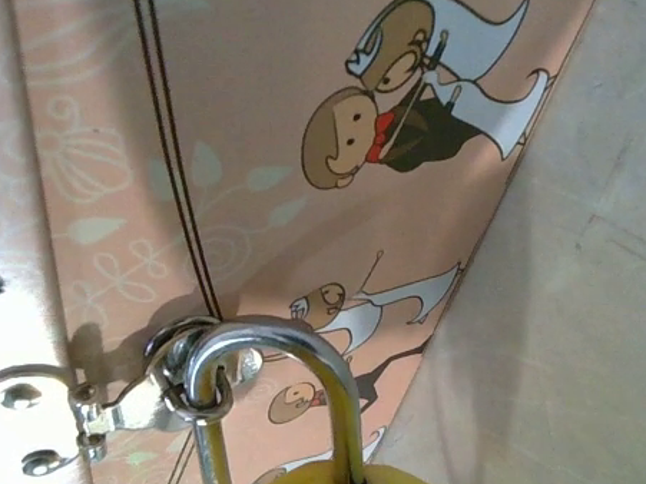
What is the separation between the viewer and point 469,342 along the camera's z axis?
0.365 ft

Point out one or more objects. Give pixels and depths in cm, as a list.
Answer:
- clasp (141, 407): 8.4 cm

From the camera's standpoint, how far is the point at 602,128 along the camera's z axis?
80mm

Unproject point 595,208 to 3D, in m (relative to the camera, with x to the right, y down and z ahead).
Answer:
(0.040, -0.005, 0.082)

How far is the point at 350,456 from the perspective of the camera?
8.3 centimetres

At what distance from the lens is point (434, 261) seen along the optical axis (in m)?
0.102

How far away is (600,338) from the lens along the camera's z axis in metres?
0.084

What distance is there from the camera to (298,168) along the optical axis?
0.073 m

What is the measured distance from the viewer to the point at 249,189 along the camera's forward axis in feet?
0.234

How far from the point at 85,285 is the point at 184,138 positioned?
0.022 m

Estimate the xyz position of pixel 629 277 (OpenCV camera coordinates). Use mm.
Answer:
(44, 5, 79)

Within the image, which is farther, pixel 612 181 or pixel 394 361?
pixel 394 361

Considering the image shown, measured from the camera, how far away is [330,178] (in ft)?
0.252

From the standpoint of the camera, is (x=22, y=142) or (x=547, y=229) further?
(x=547, y=229)

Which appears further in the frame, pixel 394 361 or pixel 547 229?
pixel 394 361

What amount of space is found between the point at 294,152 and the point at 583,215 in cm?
4.6
